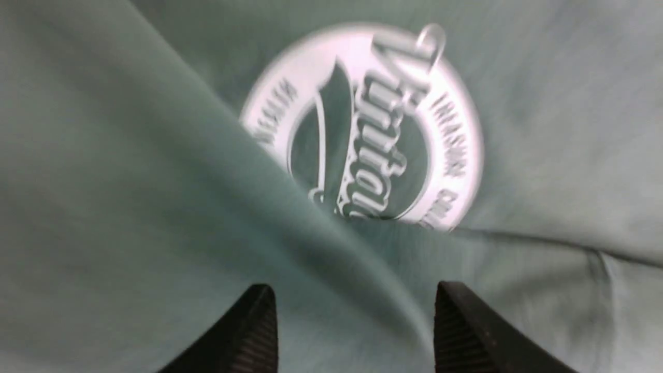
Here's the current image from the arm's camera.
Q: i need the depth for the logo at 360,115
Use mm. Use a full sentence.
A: The logo at 360,115 has a depth from the camera of 162 mm.
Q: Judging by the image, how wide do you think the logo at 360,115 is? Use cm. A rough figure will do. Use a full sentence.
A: In reality, the logo at 360,115 is 8 cm wide.
